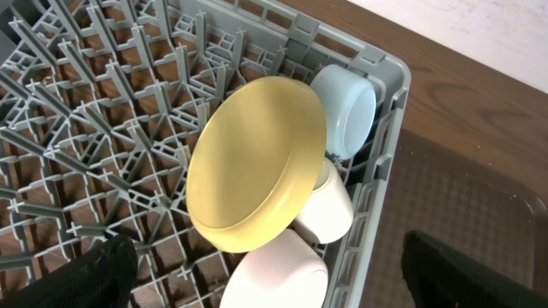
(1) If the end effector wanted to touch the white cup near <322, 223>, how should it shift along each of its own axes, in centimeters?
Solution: It's 6.0 cm right, 14.4 cm down and 17.6 cm forward in the gripper's frame.
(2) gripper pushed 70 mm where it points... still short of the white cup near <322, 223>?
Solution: yes
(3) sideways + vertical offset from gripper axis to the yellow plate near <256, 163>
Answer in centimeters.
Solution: Shift 0.7 cm left and 6.0 cm down.
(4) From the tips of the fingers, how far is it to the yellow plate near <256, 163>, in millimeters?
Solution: 168 mm.
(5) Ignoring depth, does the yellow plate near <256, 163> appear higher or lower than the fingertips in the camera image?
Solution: The yellow plate near <256, 163> is higher in the camera image.
